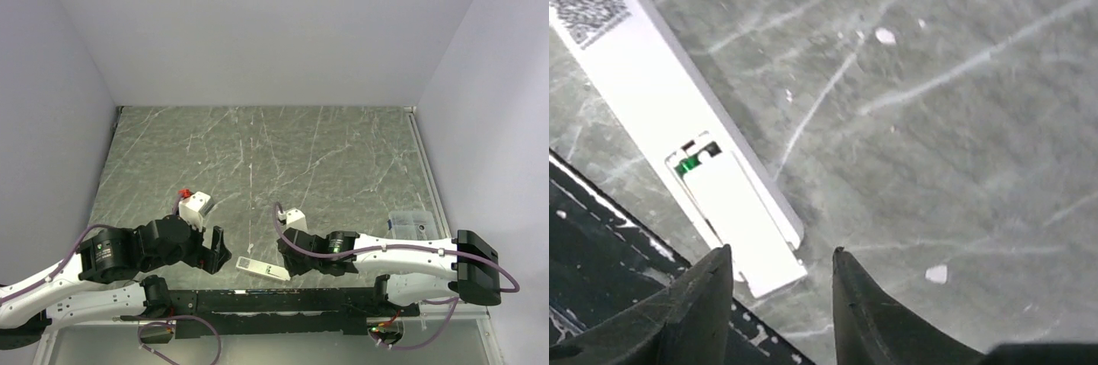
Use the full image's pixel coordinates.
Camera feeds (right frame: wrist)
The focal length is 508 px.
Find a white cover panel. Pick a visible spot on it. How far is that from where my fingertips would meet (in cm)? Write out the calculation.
Where the fingertips would meet: at (780, 259), depth ≈ 14.9 cm
White cover panel: at (734, 204), depth ≈ 20.7 cm
Forward = object depth − fingertip depth = 20.7 − 14.9 = 5.8 cm
Right of the fingertips ≈ -2.1 cm
Down from the fingertips ≈ -1.5 cm
Straight-line distance = √(forward² + right² + down²) = √(5.8² + (-2.1)² + (-1.5)²) = 6.3 cm
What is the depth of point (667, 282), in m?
0.242
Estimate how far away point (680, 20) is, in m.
0.213
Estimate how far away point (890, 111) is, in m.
0.214
